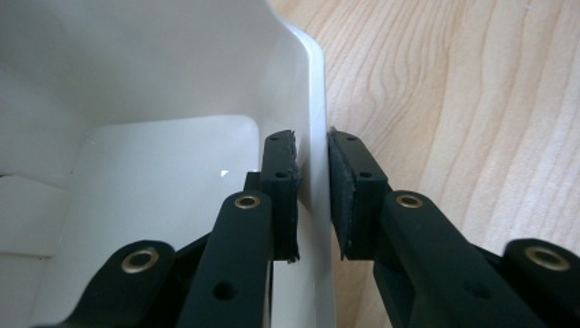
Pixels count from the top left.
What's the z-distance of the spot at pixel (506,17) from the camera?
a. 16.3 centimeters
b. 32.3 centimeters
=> a. 16.3 centimeters
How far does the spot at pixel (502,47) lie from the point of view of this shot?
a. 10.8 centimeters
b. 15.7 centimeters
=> b. 15.7 centimeters
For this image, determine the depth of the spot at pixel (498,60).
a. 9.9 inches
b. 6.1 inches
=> b. 6.1 inches
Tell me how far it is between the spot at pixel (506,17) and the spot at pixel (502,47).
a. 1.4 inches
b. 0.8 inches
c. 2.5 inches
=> b. 0.8 inches
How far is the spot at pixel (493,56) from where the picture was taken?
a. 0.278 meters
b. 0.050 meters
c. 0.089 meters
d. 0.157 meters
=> d. 0.157 meters
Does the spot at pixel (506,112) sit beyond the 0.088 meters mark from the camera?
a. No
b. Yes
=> b. Yes
